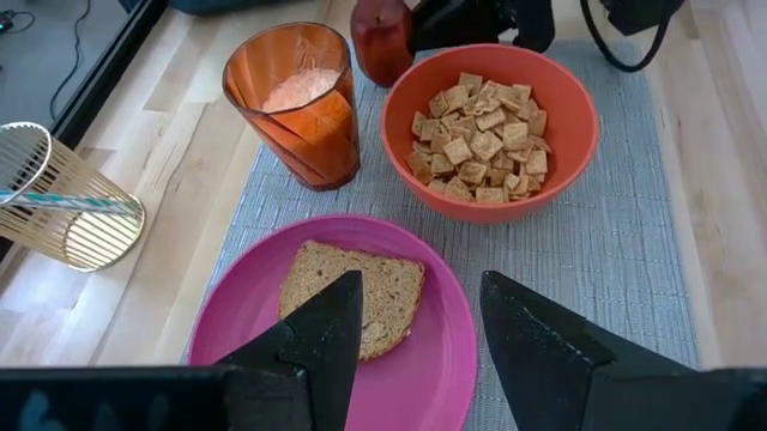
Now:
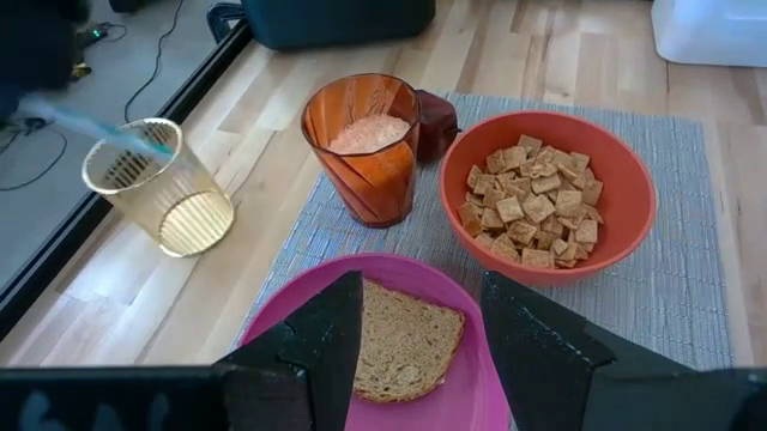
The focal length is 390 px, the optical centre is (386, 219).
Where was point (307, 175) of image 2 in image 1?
[247, 146]
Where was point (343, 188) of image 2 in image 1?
[281, 151]
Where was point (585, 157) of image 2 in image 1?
[527, 87]
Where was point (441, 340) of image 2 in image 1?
[403, 293]
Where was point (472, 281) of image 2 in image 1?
[430, 231]
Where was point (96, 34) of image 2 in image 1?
[0, 26]
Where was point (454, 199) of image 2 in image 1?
[401, 149]
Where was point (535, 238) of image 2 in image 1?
[486, 177]
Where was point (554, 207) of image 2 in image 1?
[501, 143]
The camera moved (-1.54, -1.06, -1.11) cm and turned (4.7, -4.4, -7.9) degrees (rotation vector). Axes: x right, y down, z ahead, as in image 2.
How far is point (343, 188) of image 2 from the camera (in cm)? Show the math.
Same point in image 1: (281, 151)
Lens distortion: small
With the camera's turn undone = (281, 151) rotated by (-4.7, 4.4, 7.9) degrees = (321, 173)
Shift in x = 321 - 343 = -22 px
Pixels from centre = 321 - 386 = -65 px
Depth = (focal length · move right - pixels from centre · move ahead) / shift = (390 · (-1.54) - (-65) · (-1.11)) / (-22) = (-600.6 - 72.15) / (-22) = -672.75 / (-22) = 30.6 cm
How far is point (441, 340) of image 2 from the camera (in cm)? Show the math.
Same point in image 1: (403, 293)
Lens distortion: small
With the camera's turn undone = (403, 293) rotated by (-4.7, 4.4, 7.9) degrees = (421, 331)
Shift in x = 421 - 441 = -20 px
Pixels from centre = 421 - 386 = 35 px
Depth = (focal length · move right - pixels from centre · move ahead) / shift = (390 · (-1.54) - 35 · (-1.11)) / (-20) = (-600.6 - (-38.85)) / (-20) = -561.75 / (-20) = 28.1 cm
